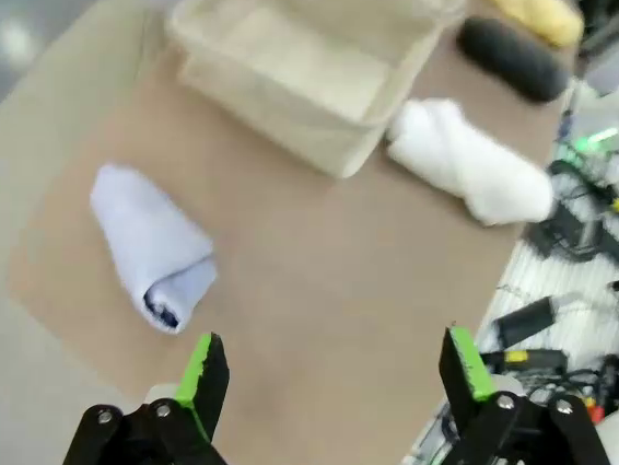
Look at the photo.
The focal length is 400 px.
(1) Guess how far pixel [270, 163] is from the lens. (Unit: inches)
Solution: Its depth is about 19.9 inches.
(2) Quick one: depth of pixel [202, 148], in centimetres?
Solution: Estimated at 49.3 centimetres.
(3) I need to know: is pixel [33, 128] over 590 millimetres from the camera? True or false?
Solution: true
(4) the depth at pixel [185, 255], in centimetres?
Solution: 35.9 centimetres or so.
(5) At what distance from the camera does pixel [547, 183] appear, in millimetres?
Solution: Roughly 477 millimetres from the viewpoint.
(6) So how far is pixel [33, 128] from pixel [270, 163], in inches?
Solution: ~53.1 inches
